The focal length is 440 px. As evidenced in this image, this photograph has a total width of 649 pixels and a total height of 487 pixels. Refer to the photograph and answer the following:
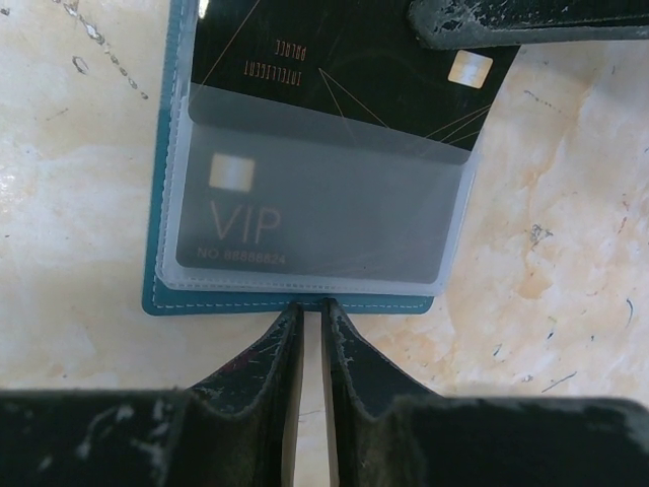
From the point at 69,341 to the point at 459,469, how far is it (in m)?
0.13

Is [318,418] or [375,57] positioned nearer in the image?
[375,57]

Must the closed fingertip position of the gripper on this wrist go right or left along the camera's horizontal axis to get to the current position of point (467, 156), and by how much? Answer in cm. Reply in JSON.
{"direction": "right", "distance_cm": 5.2}

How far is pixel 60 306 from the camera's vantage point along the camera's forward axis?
0.12m

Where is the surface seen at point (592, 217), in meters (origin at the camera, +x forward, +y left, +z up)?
(0.196, -0.120, 0.012)

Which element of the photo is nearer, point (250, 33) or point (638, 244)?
point (250, 33)

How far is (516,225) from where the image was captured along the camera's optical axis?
17.8 cm

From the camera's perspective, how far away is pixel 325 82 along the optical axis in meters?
0.12

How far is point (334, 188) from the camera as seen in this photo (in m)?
0.13

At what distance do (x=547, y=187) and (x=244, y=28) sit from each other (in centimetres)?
13.4

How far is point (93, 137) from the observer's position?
10.8 cm

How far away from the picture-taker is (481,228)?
171mm

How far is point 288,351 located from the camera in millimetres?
102

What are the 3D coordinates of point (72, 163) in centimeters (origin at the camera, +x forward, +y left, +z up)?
(10.9, 6.3, 2.0)

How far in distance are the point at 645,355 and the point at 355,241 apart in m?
0.23

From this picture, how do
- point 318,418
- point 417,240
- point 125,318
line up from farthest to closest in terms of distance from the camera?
point 318,418
point 417,240
point 125,318

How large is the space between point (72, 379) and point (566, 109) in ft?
0.64

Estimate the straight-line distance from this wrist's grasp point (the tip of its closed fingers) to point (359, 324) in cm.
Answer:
2.5

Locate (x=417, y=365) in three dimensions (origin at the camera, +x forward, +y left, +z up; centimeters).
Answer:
(18.6, -3.9, -5.2)

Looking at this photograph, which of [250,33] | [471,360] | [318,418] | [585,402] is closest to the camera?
[585,402]

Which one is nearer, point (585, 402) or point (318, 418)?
point (585, 402)

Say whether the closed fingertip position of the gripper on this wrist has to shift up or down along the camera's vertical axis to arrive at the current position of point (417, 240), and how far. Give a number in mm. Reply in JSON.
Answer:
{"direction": "up", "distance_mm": 22}

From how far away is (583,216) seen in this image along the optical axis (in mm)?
193

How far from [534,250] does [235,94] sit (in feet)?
0.47

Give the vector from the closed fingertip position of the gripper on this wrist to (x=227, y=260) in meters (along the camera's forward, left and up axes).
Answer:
(-0.020, 0.024, 0.017)

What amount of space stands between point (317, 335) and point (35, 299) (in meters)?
0.09

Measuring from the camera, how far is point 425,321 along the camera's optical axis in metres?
0.18
